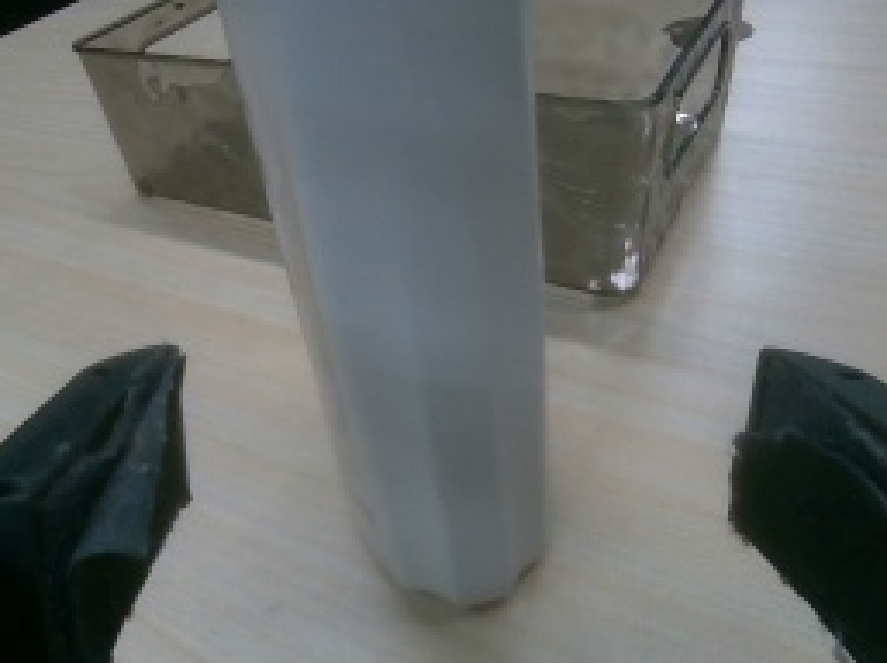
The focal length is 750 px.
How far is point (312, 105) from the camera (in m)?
0.112
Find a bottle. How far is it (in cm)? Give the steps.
Pixel: (405, 246)
Endpoints: (289, 267), (541, 253)
Span in the image = sqrt((541 - 289)**2 + (267 - 253)**2) = 252 px
True span ~ 4.7 cm
Depth = focal length * true span / span in the image = 750 * 4.7 / 252 = 14.0 cm
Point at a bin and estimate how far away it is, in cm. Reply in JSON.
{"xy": [626, 112], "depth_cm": 22.3}
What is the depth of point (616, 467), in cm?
22.2
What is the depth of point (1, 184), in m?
0.416
